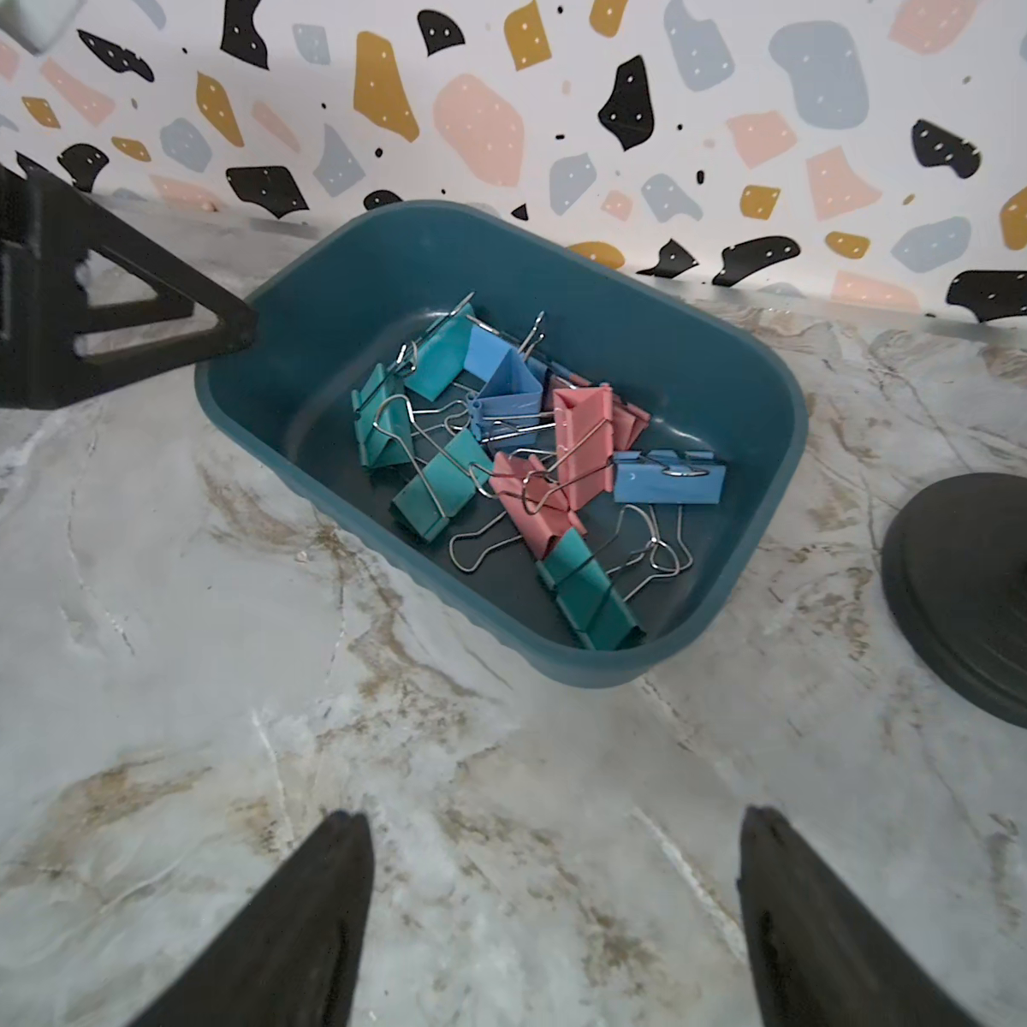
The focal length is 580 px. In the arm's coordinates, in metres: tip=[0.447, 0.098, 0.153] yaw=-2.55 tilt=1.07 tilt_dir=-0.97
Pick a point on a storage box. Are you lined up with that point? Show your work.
Storage box: at (548, 258)
Where the gripper would land if lowered straight down: (565, 892)
Offset right in the image ≈ -0.007 m
Offset up in the image ≈ 0.244 m
Image right, in the arm's axes = (cos(yaw), sin(yaw)) = (cos(-2.55), sin(-2.55)) = (-0.830, -0.558)
Image up, in the arm's axes = (-sin(yaw), cos(yaw)) = (0.558, -0.830)
Move = offset right · image right + offset up · image up = -0.007 · (-0.830, -0.558) + 0.244 · (0.558, -0.830) = (0.142, -0.199) m
Target = tip + move = (0.447, 0.098) + (0.142, -0.199) = (0.589, -0.101) m
Distance to move = √(0.142² + (-0.199)²) = 0.244 m
Lined up (within 0.02 m)? 0.244 ≥ 0.02, so no
